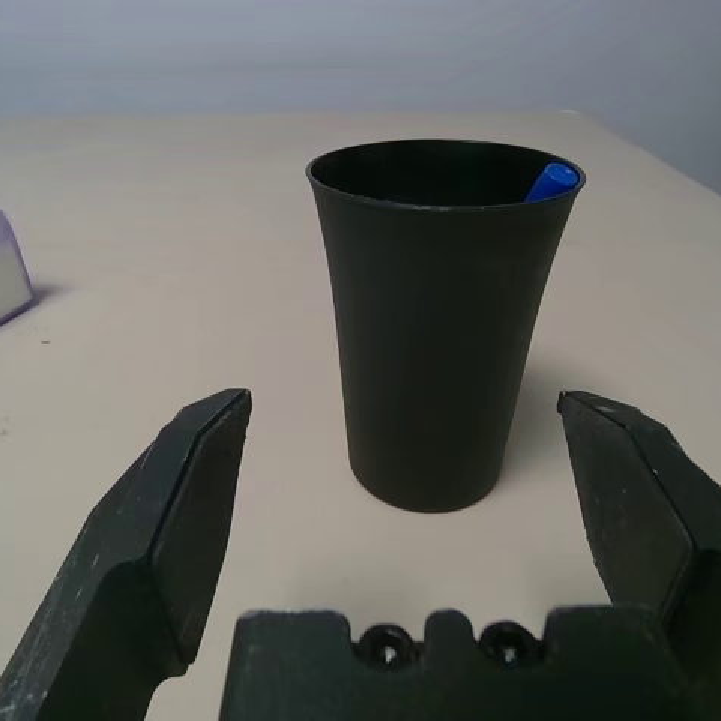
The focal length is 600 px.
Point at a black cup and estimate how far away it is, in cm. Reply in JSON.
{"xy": [439, 251], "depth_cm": 16.1}
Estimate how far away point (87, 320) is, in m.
0.359
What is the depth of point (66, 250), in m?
0.461
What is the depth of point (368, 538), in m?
0.211
